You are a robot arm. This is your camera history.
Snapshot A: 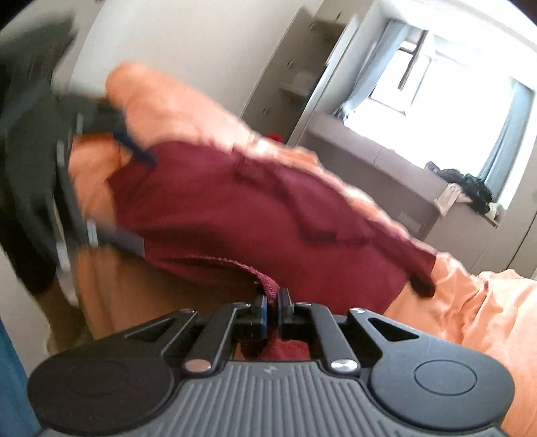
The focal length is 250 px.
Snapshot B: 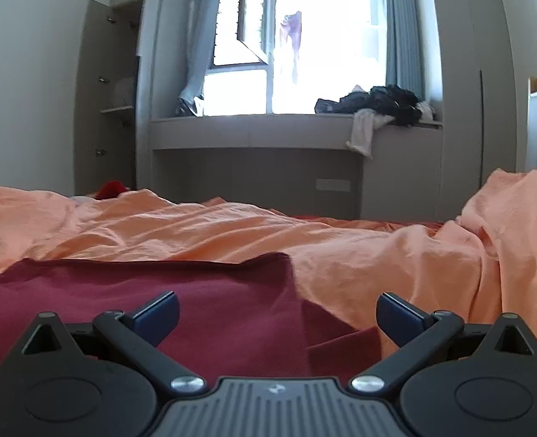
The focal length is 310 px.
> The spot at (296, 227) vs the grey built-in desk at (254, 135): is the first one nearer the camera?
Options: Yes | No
Yes
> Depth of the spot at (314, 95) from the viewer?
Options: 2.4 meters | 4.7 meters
2.4 meters
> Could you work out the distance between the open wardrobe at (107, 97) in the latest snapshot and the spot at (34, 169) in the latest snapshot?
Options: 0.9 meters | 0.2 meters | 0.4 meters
0.9 meters
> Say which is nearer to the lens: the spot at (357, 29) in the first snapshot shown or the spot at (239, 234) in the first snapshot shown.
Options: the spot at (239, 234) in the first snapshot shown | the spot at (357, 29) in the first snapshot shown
the spot at (239, 234) in the first snapshot shown
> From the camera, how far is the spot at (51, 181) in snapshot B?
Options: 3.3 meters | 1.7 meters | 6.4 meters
1.7 meters
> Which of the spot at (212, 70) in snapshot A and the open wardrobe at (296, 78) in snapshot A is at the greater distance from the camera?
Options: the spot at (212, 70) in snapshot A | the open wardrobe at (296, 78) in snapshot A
the open wardrobe at (296, 78) in snapshot A
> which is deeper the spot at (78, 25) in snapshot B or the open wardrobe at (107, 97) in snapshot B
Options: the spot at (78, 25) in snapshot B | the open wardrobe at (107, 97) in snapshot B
the open wardrobe at (107, 97) in snapshot B
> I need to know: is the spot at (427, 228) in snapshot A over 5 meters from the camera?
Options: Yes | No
No
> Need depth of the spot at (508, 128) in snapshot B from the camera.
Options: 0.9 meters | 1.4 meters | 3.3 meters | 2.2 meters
1.4 meters
